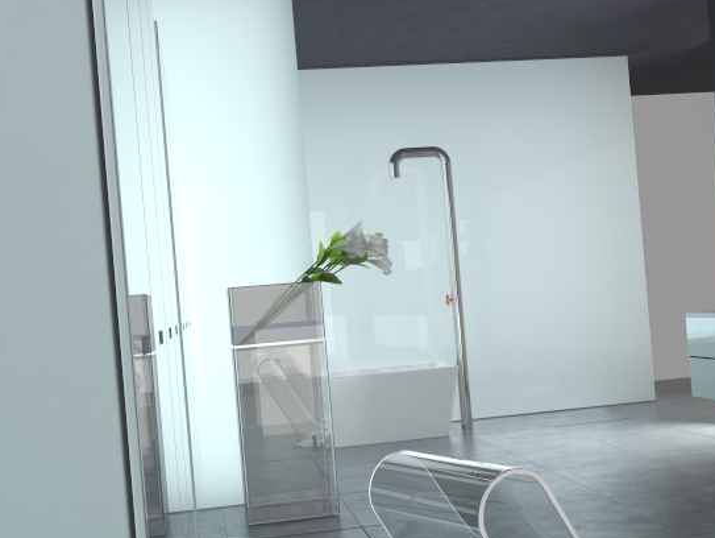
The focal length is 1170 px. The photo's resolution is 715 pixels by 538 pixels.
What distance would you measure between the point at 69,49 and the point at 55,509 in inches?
25.7

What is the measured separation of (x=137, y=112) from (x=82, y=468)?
3.26ft

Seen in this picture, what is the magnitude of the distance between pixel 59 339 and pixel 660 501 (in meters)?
5.76

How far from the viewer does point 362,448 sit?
10.6 metres

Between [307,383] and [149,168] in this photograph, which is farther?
[307,383]

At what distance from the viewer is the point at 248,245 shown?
322 inches

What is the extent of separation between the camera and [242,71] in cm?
823

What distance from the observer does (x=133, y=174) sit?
210cm

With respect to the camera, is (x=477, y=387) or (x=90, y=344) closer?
(x=90, y=344)

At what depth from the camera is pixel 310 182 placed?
1212 cm

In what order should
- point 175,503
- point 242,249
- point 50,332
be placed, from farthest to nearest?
point 242,249 → point 175,503 → point 50,332

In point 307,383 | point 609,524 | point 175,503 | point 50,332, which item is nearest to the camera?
point 50,332

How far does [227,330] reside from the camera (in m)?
8.14

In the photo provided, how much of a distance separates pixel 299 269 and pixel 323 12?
9.02 feet

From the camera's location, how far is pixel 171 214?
4943 mm

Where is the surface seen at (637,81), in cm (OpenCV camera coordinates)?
(348, -233, 1435)

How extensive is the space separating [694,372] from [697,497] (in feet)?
3.37

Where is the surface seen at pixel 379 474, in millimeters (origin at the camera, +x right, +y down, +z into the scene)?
(67, 609, 3462)

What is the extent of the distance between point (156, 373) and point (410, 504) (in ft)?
3.85

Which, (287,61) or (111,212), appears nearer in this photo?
(111,212)

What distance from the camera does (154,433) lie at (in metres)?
2.09

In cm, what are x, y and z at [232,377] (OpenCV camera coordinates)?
(-86, 75, 814)

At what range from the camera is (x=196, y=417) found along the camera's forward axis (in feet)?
22.8
